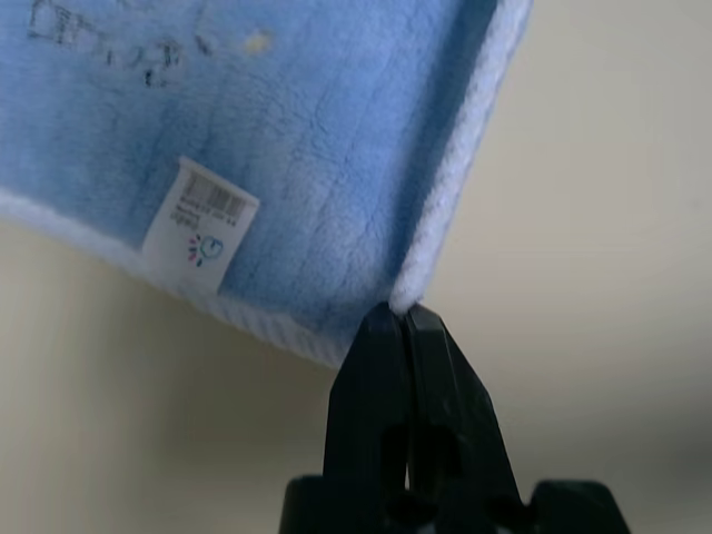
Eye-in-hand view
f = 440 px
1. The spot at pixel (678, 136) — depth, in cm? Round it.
Maybe 14 cm.
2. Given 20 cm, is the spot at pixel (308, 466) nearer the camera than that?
Yes
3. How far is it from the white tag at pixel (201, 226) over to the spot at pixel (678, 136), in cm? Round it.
About 15 cm apart.
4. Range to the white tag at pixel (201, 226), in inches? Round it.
It's 5 in away.
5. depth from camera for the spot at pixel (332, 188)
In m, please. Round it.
Maybe 0.12 m.
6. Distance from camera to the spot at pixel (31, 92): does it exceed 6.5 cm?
Yes
